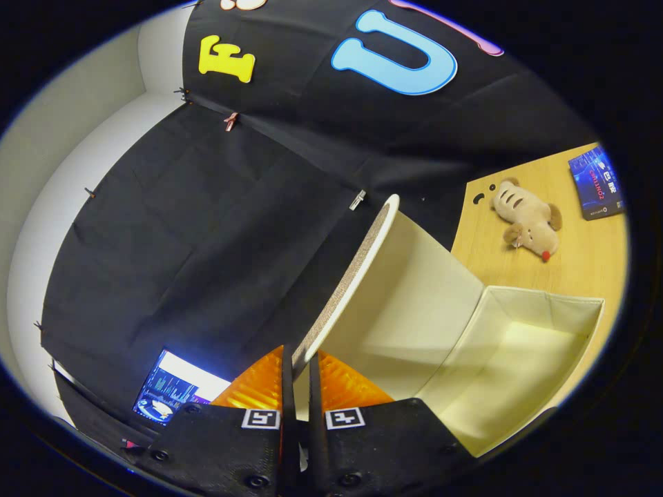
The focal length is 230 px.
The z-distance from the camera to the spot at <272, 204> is 891 mm.
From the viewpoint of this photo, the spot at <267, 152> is 939 mm away.
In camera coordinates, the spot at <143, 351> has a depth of 584 mm.
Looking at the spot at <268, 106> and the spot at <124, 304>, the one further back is the spot at <268, 106>.
